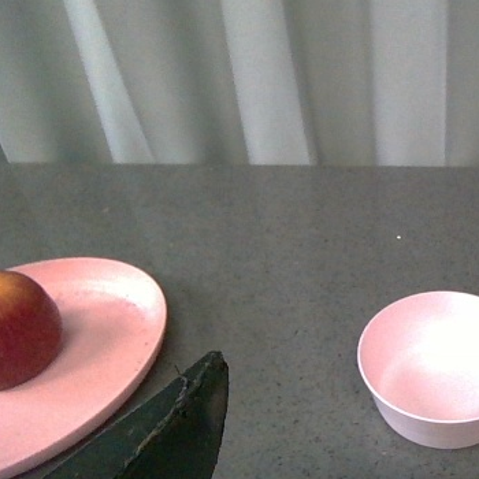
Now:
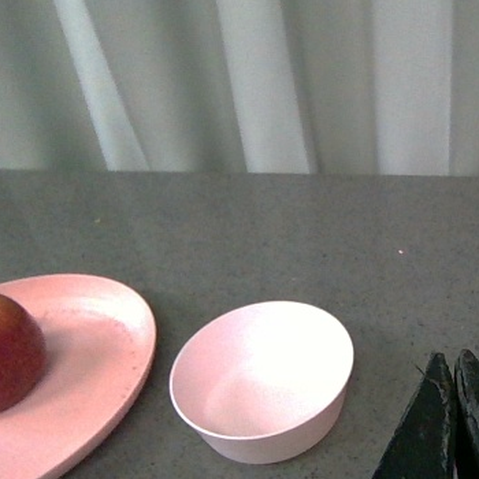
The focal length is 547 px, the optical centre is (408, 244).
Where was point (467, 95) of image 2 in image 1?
[462, 88]
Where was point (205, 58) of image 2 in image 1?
[209, 53]
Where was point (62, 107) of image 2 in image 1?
[69, 102]
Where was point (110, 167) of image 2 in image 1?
[116, 160]
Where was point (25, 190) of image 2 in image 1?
[34, 182]
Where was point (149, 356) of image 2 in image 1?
[160, 333]
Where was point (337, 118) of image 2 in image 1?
[336, 111]
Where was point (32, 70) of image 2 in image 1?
[40, 66]
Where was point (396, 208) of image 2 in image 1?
[394, 197]
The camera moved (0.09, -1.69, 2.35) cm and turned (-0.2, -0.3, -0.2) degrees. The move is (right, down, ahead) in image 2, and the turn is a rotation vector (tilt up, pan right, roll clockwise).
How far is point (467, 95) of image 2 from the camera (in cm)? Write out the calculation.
In image 1: (462, 88)
Lens distortion: small
Corrected for the turn = (462, 88) rotated by (0.2, 0.3, 0.2) degrees = (465, 86)
Disparity in y = 86 - 95 = -9 px, too small to triangulate
Estimated depth ≈ 63.5 cm
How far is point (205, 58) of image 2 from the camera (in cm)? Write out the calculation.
In image 1: (209, 53)
Lens distortion: small
Corrected for the turn = (209, 53) rotated by (0.2, 0.3, 0.2) degrees = (213, 51)
Disparity in x = 213 - 205 = 8 px, too small to triangulate
Estimated depth ≈ 65.9 cm
